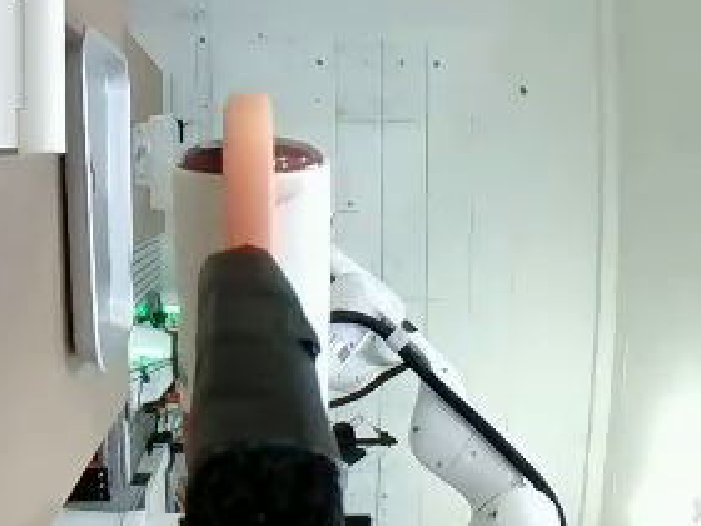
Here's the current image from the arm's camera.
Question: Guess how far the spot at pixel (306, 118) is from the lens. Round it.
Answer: Somewhere near 3.9 metres.

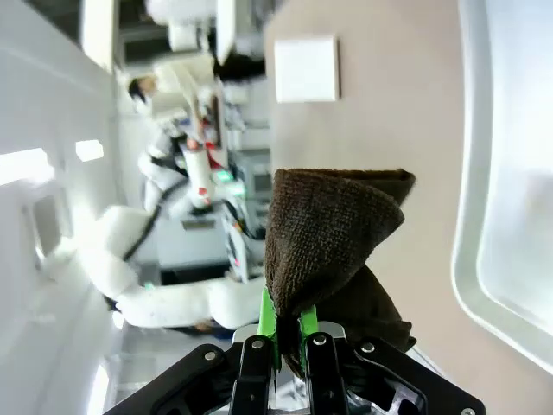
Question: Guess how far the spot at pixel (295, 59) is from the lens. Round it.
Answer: Somewhere near 0.5 metres.

